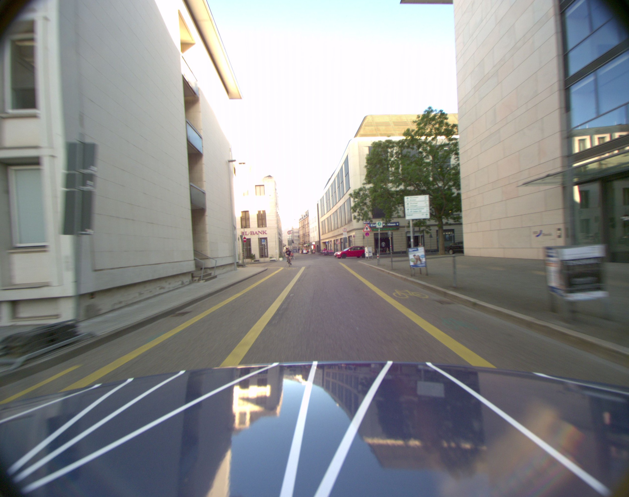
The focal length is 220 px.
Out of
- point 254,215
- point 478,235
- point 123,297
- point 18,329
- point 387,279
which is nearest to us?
point 18,329

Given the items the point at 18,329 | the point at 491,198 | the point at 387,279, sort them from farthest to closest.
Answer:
the point at 491,198, the point at 387,279, the point at 18,329

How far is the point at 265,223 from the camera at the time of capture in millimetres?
37944

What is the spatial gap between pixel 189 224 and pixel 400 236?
98.3ft

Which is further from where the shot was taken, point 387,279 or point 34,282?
point 387,279

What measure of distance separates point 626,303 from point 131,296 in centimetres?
1271

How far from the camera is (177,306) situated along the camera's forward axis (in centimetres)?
721

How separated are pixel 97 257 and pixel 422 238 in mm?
36688

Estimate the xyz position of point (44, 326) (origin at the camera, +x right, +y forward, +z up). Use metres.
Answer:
(-6.34, 5.17, -1.76)

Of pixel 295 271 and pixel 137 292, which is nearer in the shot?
pixel 137 292

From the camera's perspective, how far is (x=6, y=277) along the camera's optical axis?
5.20m

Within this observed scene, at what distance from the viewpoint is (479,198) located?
14773 millimetres

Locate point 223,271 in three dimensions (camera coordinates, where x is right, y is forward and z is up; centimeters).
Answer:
(-643, 1542, -144)

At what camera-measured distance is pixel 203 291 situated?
969 centimetres

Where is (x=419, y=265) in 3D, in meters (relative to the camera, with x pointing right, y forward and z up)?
(4.41, 9.41, -0.63)

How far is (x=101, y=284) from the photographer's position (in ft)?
19.3

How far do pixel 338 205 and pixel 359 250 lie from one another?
2079 centimetres

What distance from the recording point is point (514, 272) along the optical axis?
916 centimetres

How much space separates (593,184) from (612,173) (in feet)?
2.22

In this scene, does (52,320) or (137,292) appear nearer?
(52,320)

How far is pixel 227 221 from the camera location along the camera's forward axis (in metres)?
16.6

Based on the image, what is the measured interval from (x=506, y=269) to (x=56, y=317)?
15303 millimetres

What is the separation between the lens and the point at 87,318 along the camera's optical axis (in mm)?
5622
